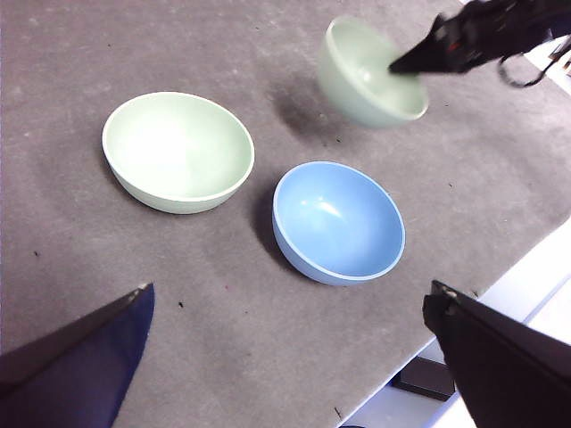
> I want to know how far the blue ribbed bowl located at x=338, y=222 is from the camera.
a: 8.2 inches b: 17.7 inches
b
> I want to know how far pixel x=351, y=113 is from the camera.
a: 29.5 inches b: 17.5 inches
b
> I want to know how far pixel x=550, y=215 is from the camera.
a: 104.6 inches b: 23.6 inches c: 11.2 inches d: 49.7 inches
b
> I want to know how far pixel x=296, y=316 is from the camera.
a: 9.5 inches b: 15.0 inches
b
